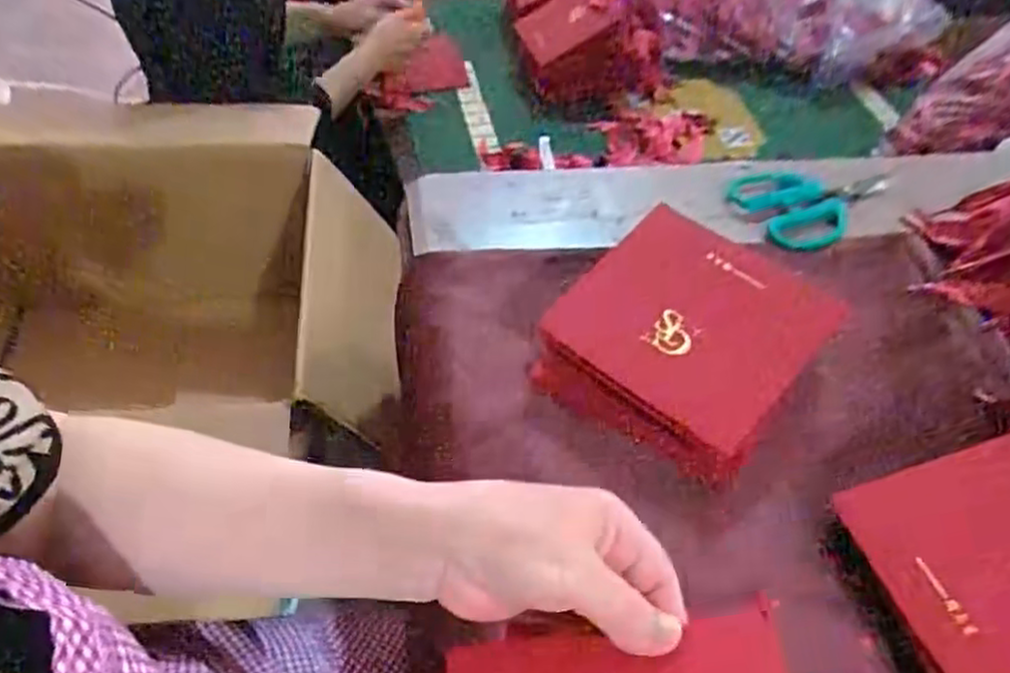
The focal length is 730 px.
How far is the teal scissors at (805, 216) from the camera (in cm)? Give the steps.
Opposite edges: (729, 182), (885, 189)
Physical size across the line of sight ≈ 12.5 cm
Size in pixels = √((885 − 729)² + (189 − 182)²) = 156 px
Distance from the camera = focal length × physical size ÷ size in pixels = 730 × 12.5 ÷ 156 = 58.5 cm
